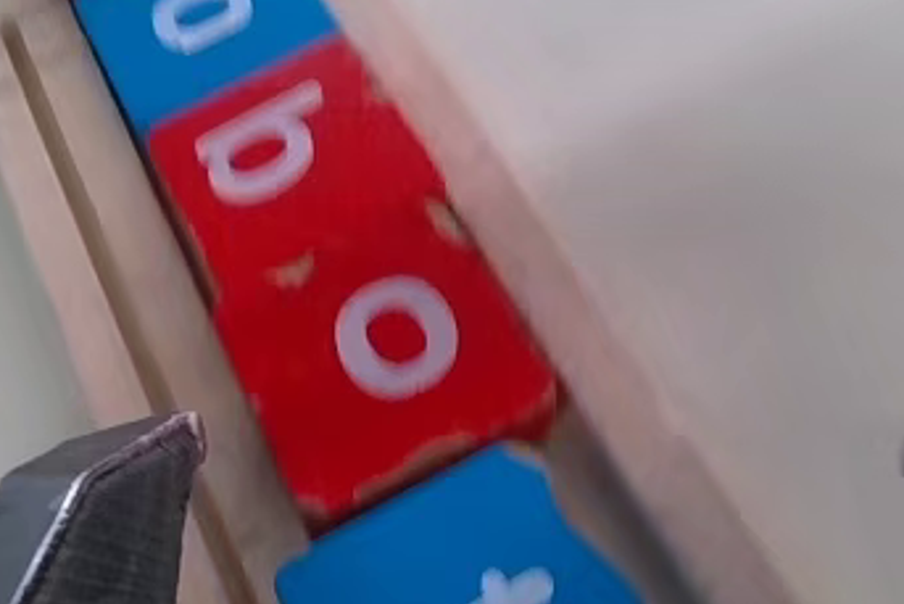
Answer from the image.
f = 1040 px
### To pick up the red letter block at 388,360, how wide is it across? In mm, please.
Around 31 mm.

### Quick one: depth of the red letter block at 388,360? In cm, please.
Around 11.6 cm.

